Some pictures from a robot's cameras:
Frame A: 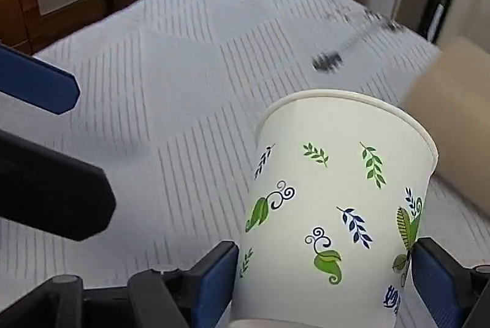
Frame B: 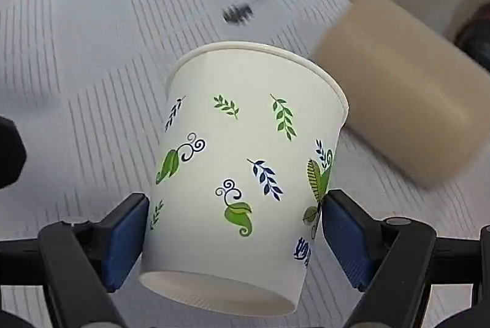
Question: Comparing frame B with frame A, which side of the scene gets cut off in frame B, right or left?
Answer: Left

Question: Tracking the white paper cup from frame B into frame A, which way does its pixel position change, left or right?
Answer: Right

